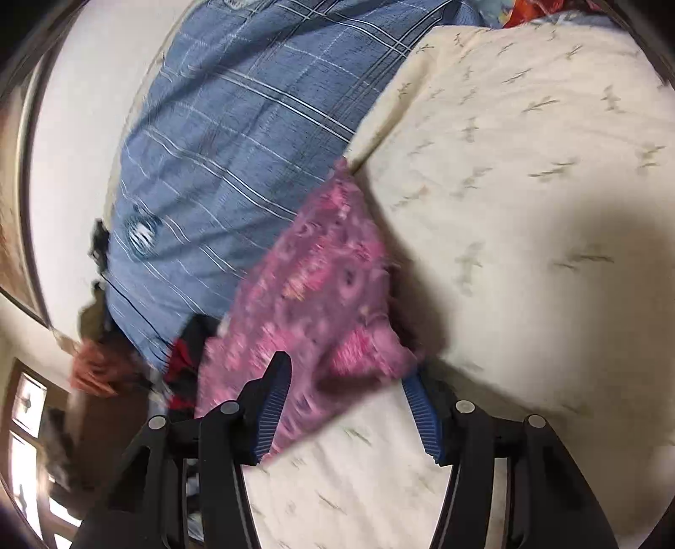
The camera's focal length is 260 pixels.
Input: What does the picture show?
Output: A two-fingered gripper is at a purple floral cloth lying on a cream patterned sheet, with a blue checked cloth behind it.
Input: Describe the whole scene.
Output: A black gripper with blue finger pads reaches toward a purple and pink floral cloth on a cream sheet with small leaf-like marks. A large blue cloth with white lines lies beyond it. On the left are some dark and reddish items, a pale wall and a bright window, all tilted by the camera angle.
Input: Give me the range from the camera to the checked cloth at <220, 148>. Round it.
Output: about 13 inches
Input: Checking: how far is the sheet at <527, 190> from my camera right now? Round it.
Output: about 3 inches
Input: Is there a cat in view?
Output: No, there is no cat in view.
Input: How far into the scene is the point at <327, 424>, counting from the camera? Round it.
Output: about 6 inches
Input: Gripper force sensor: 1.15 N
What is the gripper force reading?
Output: 1.15 N
